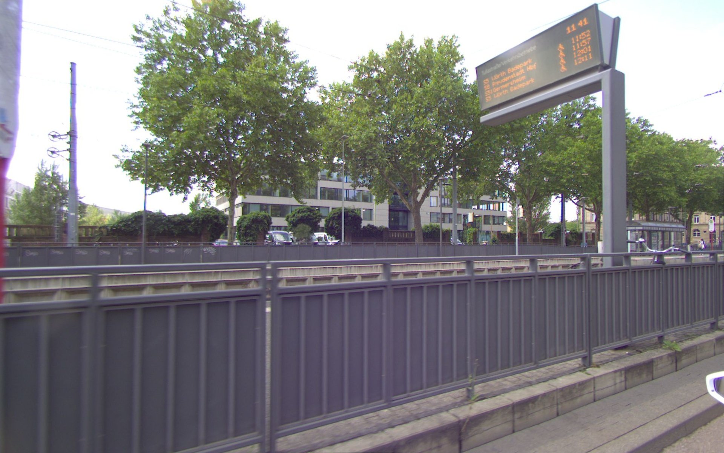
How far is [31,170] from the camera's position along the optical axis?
3611 centimetres

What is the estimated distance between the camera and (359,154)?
27.4 meters

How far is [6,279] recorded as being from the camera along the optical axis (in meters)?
9.31

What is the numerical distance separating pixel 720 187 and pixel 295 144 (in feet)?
230

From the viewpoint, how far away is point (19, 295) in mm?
9445

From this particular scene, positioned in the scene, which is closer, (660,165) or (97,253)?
(97,253)

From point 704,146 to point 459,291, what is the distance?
7010 cm

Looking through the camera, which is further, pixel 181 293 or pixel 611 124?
pixel 181 293

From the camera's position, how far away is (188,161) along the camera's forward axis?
22.1 m

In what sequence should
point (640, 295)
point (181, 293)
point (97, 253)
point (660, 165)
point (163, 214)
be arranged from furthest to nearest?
point (660, 165) → point (163, 214) → point (97, 253) → point (181, 293) → point (640, 295)

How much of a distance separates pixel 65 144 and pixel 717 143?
275 ft

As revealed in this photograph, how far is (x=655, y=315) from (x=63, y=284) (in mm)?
12460

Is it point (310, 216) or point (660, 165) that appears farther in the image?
point (660, 165)

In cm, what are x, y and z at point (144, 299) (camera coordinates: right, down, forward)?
(-591, 180, 999)

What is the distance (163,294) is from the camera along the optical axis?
10.3m

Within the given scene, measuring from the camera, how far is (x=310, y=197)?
74.3 meters

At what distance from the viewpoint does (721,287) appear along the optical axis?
4.95 meters

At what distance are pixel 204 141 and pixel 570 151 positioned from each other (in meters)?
34.3

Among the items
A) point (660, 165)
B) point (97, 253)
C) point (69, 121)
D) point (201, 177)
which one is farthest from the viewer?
point (660, 165)

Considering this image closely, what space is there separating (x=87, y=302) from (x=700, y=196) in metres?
69.0

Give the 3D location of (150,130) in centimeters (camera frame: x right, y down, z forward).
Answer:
(-1194, -528, 2068)

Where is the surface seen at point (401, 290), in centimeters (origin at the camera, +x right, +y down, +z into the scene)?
(67, 109, 684)

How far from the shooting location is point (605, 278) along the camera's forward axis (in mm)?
3476
